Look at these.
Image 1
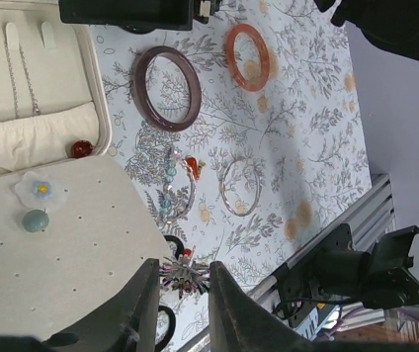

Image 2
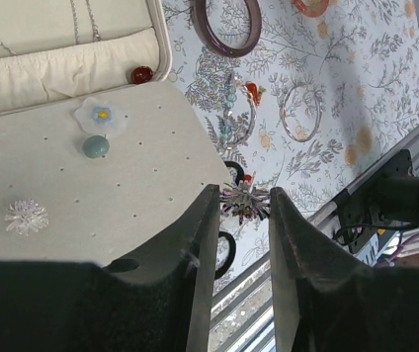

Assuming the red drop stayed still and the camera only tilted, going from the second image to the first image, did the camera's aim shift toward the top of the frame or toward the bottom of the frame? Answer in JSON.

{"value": "toward the top of the frame"}

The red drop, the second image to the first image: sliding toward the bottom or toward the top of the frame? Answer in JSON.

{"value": "toward the bottom"}

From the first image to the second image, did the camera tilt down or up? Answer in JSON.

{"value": "down"}

